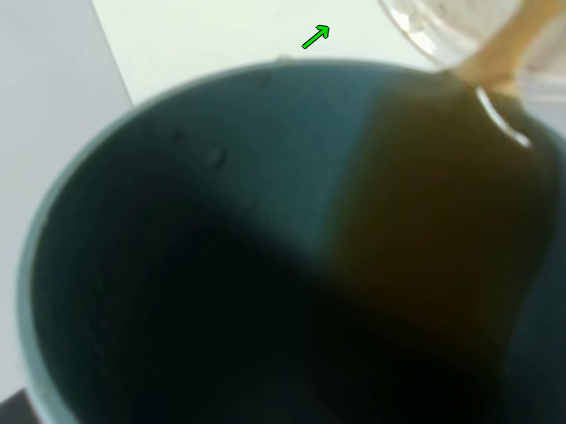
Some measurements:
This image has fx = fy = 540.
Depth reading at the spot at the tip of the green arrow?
0.224 m.
